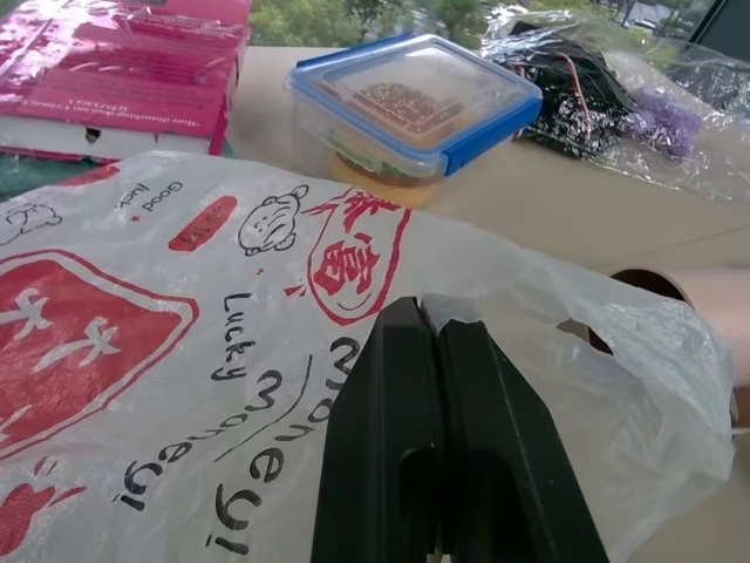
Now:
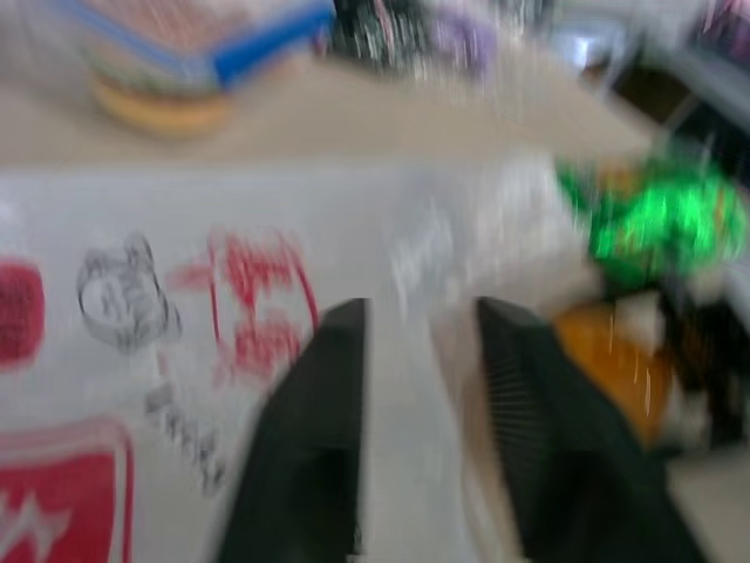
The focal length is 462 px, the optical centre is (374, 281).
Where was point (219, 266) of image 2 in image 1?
hidden
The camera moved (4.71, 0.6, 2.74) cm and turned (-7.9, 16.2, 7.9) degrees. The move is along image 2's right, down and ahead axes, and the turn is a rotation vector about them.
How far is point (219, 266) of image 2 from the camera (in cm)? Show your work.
In image 1: hidden, so can't triangulate
Depth by eye: about 22.8 cm
